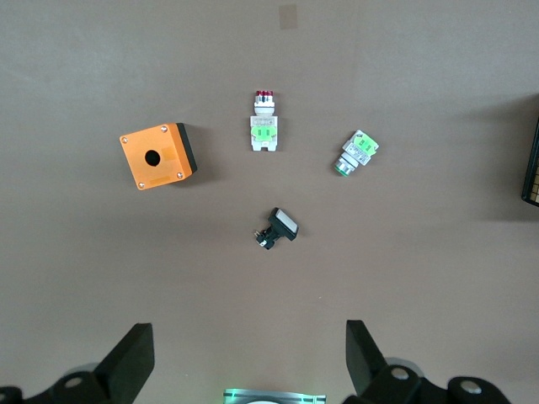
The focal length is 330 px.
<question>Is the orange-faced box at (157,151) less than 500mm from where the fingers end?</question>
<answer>Yes.</answer>
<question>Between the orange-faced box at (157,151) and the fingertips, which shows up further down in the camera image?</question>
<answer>The fingertips.</answer>
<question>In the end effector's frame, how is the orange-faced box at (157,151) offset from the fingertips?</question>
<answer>Left: 143mm; up: 110mm; forward: 281mm.</answer>
